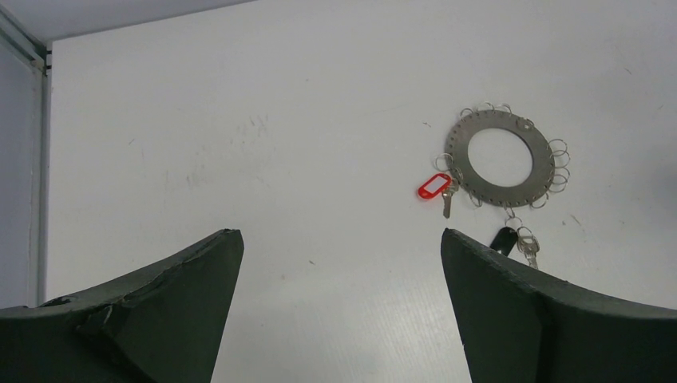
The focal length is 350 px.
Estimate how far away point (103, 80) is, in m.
0.493
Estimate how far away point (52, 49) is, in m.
0.521
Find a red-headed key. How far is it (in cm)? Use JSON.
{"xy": [438, 183], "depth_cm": 42.2}
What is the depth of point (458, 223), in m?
0.404
